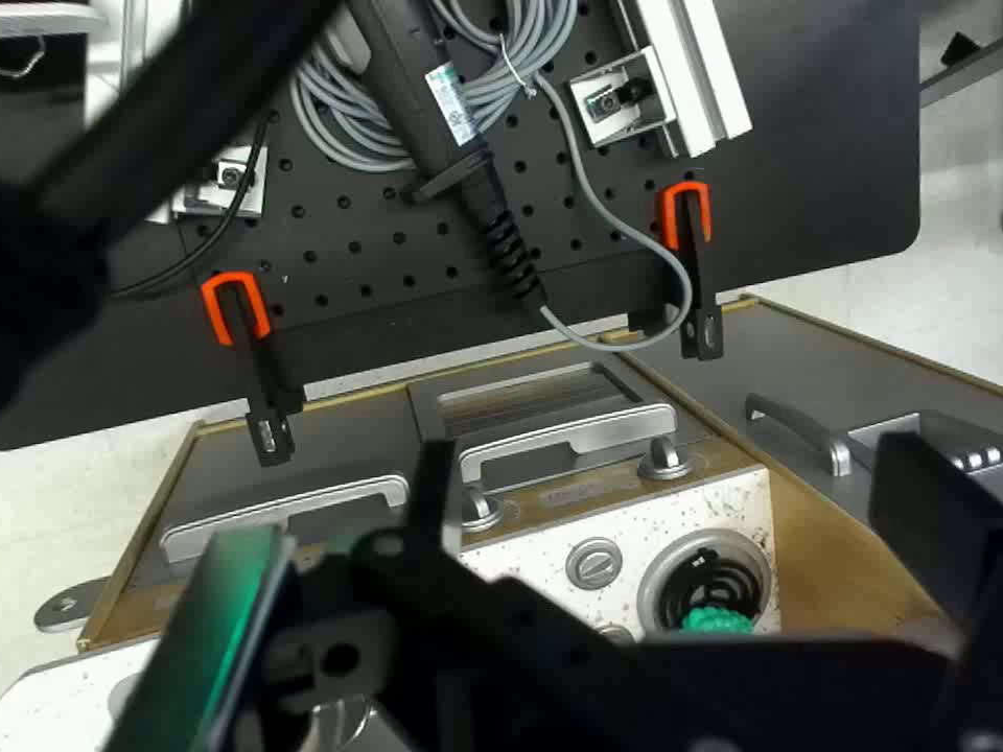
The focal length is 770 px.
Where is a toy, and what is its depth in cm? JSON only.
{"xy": [717, 618], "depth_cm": 71.5}
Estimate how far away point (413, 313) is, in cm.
46.0
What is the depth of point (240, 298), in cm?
41.8
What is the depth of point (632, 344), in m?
0.47
